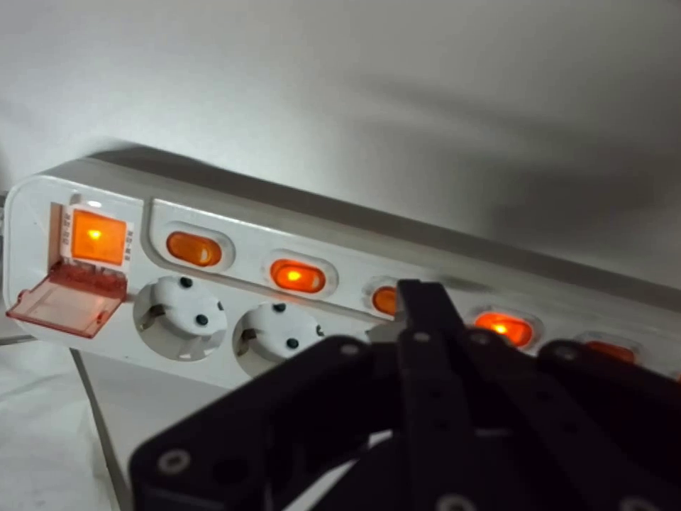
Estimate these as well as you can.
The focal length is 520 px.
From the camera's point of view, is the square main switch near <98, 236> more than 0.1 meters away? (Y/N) Y
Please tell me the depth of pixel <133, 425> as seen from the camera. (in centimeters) 28.4 centimeters
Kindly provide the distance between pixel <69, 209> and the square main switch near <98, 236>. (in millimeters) 15 millimeters
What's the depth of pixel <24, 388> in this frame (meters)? 0.272 meters
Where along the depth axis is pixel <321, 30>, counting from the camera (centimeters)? 20.6 centimeters
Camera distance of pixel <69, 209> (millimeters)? 203 millimeters
